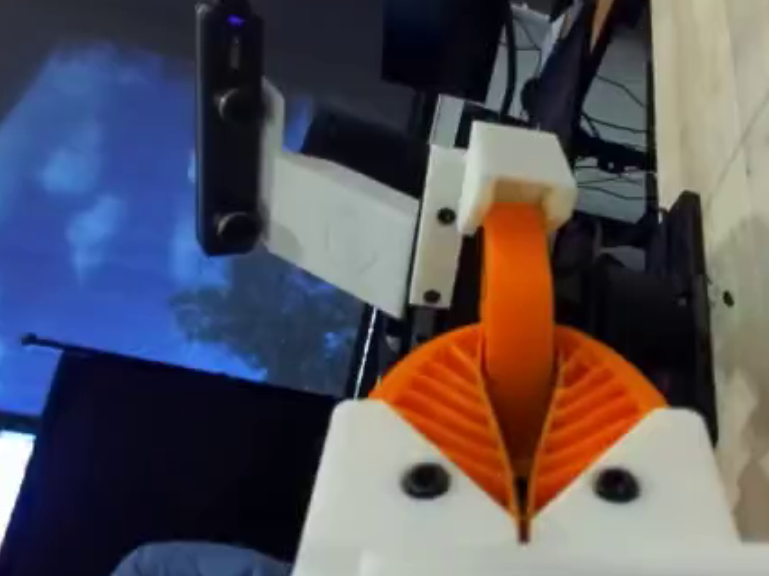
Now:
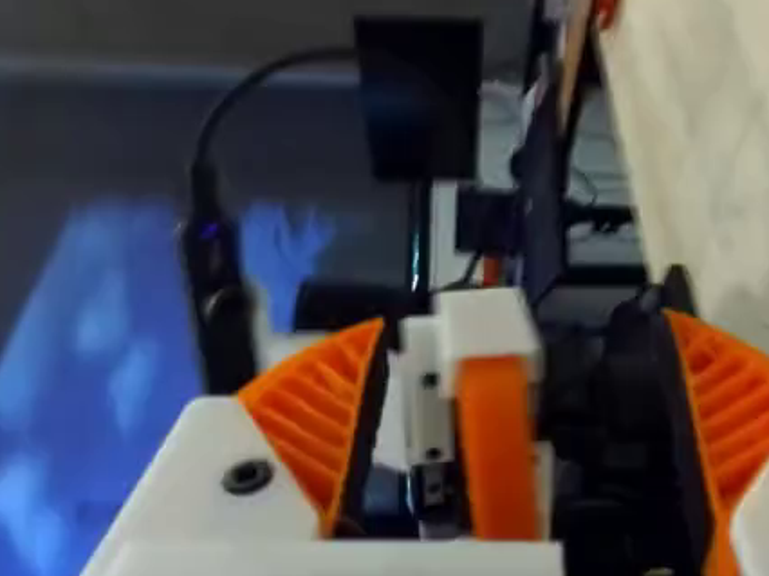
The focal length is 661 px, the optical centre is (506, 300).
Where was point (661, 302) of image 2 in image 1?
[666, 227]
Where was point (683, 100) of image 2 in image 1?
[734, 24]
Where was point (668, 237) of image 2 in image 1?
[687, 163]
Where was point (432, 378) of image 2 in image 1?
[448, 213]
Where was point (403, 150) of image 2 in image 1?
[417, 53]
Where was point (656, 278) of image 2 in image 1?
[664, 204]
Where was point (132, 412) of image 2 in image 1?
[91, 266]
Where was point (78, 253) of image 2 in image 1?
[58, 92]
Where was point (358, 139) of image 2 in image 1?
[370, 36]
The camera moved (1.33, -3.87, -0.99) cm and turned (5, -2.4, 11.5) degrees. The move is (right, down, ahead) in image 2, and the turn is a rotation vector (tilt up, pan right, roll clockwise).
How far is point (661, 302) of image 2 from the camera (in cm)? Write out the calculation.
Match in image 1: (666, 227)
Lens distortion: small
Without the rotation = (666, 227) rotated by (-5, 2.4, -11.5) degrees = (682, 251)
Parallax in y = 251 - 302 = -51 px
Pixels from centre = 251 - 300 = -49 px
Depth = (focal length * move down - pixels from centre * move ahead) / parallax = (661 * (-3.87) - (-49) * (-0.99)) / (-51) = (-2558.07 - 48.51) / (-51) = -2606.58 / (-51) = 51.1 cm
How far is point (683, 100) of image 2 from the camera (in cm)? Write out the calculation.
Match in image 1: (734, 24)
Lens distortion: small
Without the rotation = (734, 24) rotated by (-5, 2.4, -11.5) degrees = (704, 45)
Parallax in y = 45 - 100 = -55 px
Pixels from centre = 45 - 300 = -255 px
Depth = (focal length * move down - pixels from centre * move ahead) / parallax = (661 * (-3.87) - (-255) * (-0.99)) / (-55) = (-2558.07 - 252.45) / (-55) = -2810.52 / (-55) = 51.1 cm
